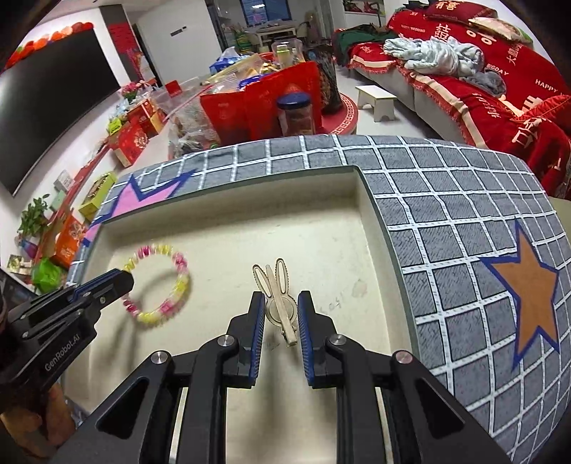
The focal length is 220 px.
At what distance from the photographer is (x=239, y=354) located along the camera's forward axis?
70 mm

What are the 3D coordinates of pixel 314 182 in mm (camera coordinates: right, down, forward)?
(29, -51, 174)

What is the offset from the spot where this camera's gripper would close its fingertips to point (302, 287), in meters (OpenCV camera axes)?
(0.015, -0.006, 0.022)

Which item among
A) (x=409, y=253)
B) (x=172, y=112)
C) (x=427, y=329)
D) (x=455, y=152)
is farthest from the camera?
(x=172, y=112)

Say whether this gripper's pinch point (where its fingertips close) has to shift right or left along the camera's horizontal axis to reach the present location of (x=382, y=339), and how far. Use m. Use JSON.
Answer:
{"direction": "right", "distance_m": 0.066}

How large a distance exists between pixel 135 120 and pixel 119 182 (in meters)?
2.102

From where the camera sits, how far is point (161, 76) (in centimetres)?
290.3

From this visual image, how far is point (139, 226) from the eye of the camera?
205 mm

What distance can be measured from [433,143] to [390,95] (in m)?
1.343

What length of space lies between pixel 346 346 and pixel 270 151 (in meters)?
0.238

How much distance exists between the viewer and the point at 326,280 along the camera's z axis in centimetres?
15.1

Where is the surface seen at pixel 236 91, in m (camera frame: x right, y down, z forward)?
(-0.110, -0.386, 0.451)

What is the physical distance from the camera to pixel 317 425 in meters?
0.099

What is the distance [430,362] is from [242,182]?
0.200 m

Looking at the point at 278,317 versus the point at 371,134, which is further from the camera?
the point at 371,134

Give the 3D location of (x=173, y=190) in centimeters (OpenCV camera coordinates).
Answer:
(-13.8, -7.0, 25.9)

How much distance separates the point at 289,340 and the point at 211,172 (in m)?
0.222

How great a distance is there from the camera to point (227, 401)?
0.115 meters

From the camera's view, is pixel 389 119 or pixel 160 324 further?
pixel 389 119

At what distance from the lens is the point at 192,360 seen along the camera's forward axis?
66mm

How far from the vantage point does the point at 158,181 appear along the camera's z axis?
10.99 inches

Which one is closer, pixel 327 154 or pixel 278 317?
pixel 278 317

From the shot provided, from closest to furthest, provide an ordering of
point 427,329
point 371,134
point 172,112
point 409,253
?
point 427,329
point 409,253
point 172,112
point 371,134

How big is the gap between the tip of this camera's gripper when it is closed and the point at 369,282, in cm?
6.5

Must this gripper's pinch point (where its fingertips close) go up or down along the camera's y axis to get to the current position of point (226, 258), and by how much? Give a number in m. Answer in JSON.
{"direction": "up", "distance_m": 0.025}

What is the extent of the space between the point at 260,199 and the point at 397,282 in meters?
0.126

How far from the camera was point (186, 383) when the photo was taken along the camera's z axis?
0.060 metres
